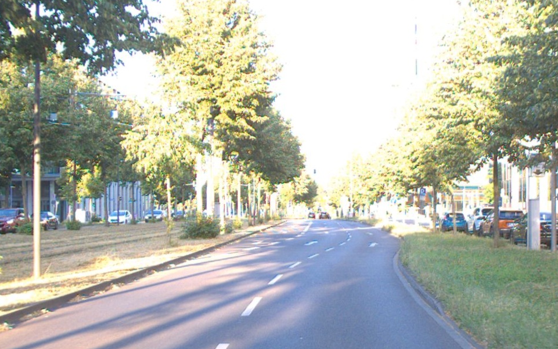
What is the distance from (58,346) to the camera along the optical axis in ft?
35.4

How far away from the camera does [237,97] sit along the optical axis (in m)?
41.0

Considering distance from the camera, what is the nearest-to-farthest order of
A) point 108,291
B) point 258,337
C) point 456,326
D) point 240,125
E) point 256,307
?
point 258,337
point 456,326
point 256,307
point 108,291
point 240,125

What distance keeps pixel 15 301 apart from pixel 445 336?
638 centimetres

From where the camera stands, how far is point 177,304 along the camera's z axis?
15.6 m

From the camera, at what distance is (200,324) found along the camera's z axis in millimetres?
13084

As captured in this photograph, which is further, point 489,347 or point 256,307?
point 256,307

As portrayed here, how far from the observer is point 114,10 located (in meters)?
13.9

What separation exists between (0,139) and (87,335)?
4197 centimetres

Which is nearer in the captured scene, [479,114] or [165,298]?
[165,298]

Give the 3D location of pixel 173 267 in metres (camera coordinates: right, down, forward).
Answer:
(-2.81, 2.37, 25.30)

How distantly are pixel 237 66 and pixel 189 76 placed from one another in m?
2.53

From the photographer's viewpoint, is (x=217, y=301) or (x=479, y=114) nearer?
(x=217, y=301)

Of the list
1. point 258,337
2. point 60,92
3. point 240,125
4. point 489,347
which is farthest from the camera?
point 60,92

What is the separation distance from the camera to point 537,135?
996 inches

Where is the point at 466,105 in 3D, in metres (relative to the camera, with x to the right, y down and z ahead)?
(6.25, -2.19, 30.98)

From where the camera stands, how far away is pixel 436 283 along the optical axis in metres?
17.2

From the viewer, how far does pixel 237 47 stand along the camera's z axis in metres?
41.2

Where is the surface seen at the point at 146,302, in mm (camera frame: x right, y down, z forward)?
(-2206, 2045, 15811)

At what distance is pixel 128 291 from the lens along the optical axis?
58.7 feet

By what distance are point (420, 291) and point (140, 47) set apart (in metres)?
7.13

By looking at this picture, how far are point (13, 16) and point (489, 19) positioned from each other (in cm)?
2188

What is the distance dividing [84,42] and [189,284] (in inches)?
220
